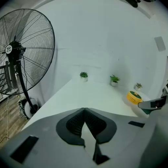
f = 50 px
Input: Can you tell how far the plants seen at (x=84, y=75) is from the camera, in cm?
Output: 40.1 cm, roughly.
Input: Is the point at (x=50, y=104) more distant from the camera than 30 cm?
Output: no
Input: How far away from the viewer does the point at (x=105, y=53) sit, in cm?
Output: It's 37.6 cm away.
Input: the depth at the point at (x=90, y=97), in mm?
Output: About 246 mm from the camera.
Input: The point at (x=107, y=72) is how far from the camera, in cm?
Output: Maybe 42.7 cm.
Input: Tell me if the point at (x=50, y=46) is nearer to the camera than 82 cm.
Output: yes
